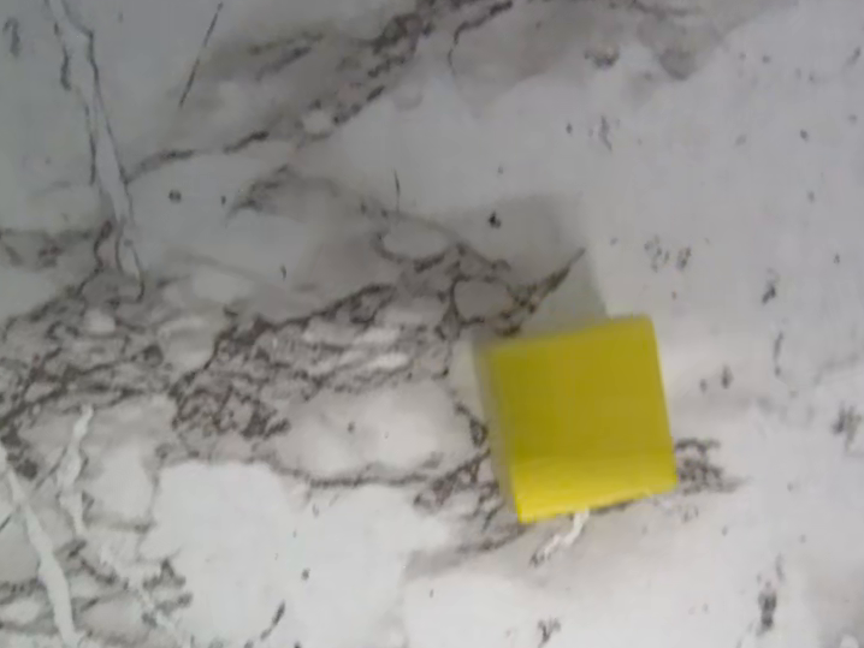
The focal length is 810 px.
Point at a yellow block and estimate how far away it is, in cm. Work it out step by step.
Location: (584, 451)
Edges: (561, 332), (596, 507)
Apparent size = sqrt((596 - 561)^2 + (507 - 332)^2) = 178 px
Real size: about 3.0 cm
Depth = focal length * real size / apparent size = 810 * 3.0 / 178 = 13.7 cm
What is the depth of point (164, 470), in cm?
17.5
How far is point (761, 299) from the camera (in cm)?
17.2
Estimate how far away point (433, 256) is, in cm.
17.1
